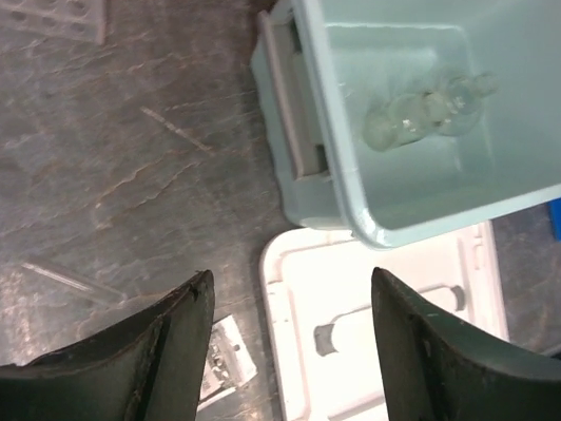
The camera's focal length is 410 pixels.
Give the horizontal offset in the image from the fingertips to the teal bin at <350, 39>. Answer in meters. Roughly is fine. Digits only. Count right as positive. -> +0.06
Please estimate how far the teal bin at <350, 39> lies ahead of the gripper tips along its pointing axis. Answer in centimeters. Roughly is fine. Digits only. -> 32
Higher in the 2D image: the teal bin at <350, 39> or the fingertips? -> the teal bin at <350, 39>
